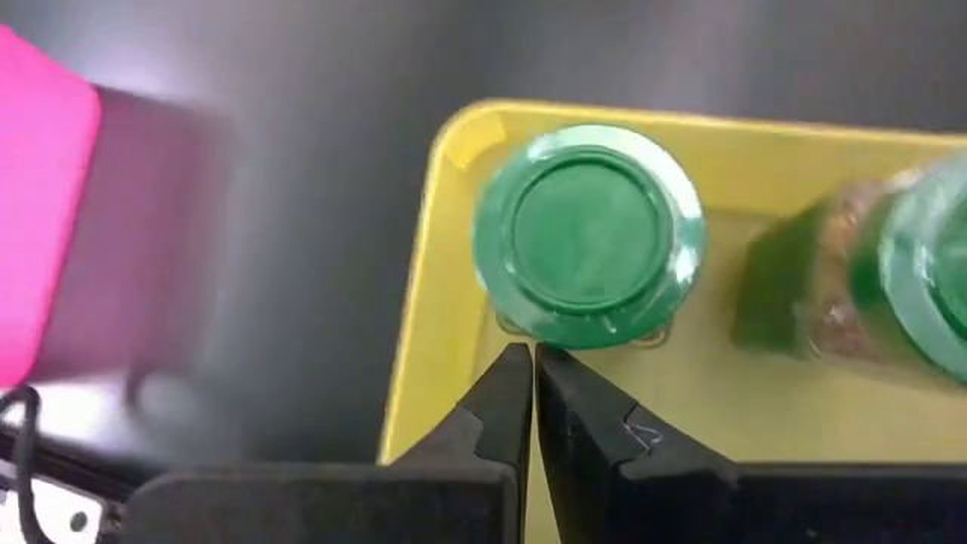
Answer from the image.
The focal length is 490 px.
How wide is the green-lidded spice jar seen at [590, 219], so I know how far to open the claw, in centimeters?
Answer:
4.3 cm.
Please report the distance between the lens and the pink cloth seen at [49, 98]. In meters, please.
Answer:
0.241 m.
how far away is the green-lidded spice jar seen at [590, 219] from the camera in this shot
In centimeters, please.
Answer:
9.0 cm.
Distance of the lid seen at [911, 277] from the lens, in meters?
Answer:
0.080 m.
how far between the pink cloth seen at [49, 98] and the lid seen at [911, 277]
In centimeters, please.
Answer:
34.2 cm.
